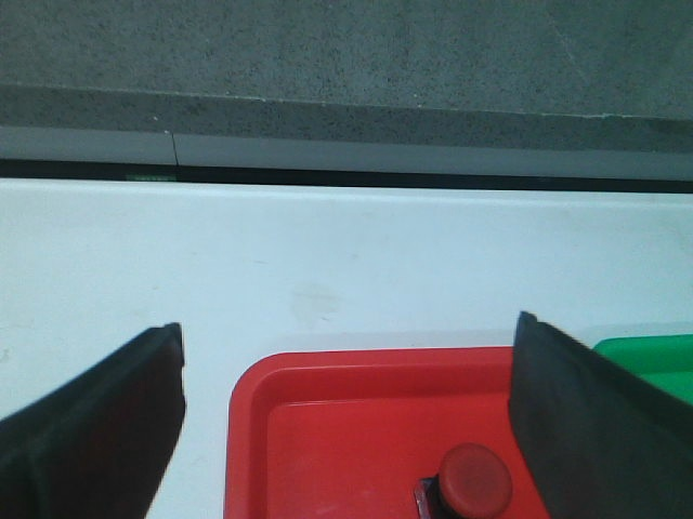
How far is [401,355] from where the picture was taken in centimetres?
37.2

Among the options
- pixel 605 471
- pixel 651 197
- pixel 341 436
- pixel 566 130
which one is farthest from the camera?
pixel 651 197

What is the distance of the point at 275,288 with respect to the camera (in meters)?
0.437

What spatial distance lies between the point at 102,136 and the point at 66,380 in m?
0.211

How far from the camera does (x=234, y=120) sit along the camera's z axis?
45.3 centimetres

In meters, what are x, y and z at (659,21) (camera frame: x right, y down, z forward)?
(0.370, -0.254, 0.633)

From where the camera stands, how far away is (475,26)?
56.9 cm

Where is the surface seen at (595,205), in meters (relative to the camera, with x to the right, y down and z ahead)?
(0.254, -0.030, 0.548)

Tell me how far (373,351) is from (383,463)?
72mm

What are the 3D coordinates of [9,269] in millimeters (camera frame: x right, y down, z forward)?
(-266, 27, 421)

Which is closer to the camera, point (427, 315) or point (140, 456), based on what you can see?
point (140, 456)

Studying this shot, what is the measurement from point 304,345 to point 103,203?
22.7 cm

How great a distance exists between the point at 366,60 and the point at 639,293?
0.326 m

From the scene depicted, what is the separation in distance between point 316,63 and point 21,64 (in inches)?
9.55

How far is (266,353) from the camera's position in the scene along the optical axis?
397 millimetres

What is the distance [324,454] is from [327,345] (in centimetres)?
8.1

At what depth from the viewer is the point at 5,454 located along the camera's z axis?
61 mm

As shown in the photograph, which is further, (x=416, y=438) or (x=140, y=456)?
(x=416, y=438)

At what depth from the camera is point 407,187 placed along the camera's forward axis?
0.538m

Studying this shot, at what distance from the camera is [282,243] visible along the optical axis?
469mm

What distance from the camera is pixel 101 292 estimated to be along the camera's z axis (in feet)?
1.366

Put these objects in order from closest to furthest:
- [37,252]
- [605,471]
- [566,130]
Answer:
[605,471] → [37,252] → [566,130]
